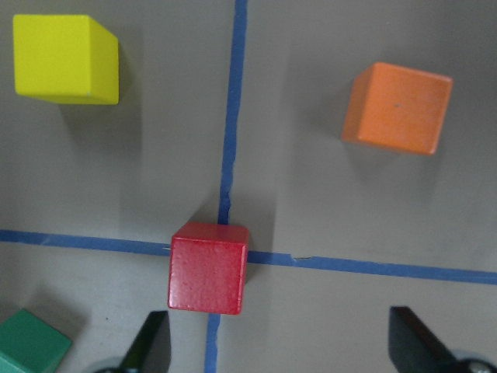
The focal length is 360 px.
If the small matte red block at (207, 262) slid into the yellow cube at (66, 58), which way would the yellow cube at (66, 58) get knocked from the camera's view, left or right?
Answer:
Left
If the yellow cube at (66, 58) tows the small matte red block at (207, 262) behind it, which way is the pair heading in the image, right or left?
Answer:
Left
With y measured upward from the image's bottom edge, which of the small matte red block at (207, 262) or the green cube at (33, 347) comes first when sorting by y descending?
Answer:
The small matte red block
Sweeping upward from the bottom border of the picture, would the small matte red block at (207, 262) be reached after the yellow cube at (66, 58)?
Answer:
No
